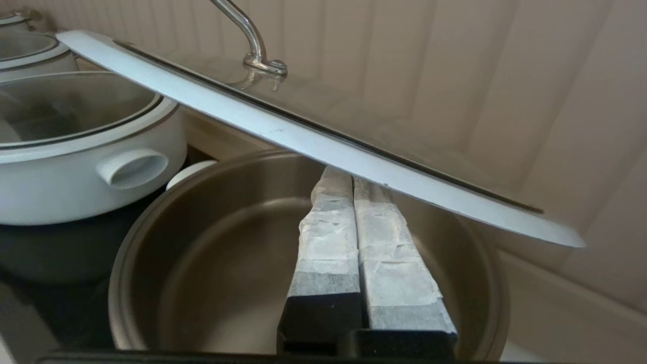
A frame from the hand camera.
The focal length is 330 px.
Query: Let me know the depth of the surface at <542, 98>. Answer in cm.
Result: 32.6 centimetres
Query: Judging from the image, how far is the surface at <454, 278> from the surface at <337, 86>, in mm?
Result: 300 millimetres
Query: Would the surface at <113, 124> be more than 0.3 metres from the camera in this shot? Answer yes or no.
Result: Yes
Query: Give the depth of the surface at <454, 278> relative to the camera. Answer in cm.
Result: 32.2 centimetres
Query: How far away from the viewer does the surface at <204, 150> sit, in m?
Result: 0.620 metres
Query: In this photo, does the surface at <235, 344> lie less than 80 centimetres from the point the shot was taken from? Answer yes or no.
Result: Yes
